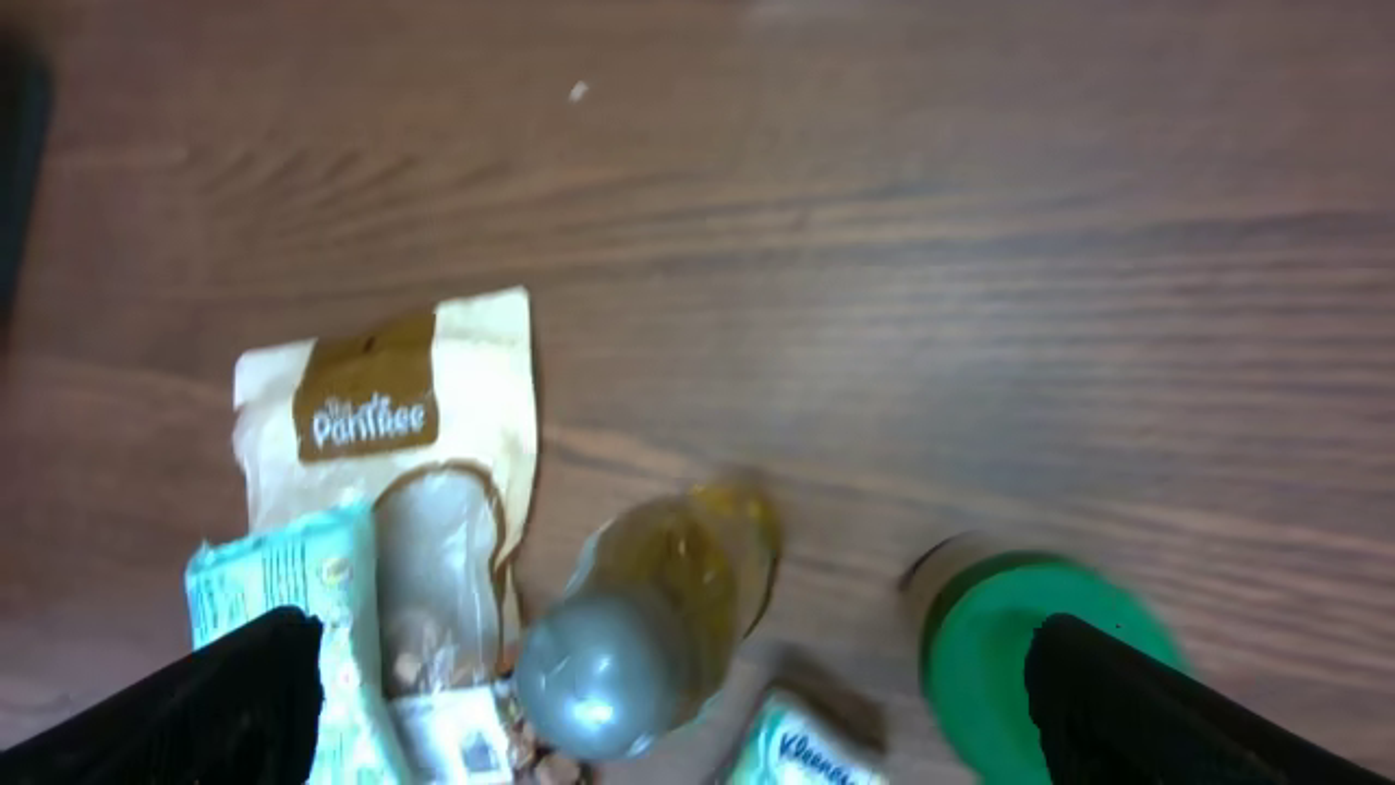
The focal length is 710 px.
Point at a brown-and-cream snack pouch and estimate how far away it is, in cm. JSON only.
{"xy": [384, 413], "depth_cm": 31.1}
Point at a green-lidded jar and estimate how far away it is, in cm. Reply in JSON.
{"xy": [986, 587], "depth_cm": 19.3}
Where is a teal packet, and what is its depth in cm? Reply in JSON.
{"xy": [301, 565], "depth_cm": 26.7}
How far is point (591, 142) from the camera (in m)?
0.321
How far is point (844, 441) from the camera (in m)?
0.285
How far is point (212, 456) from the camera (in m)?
0.345
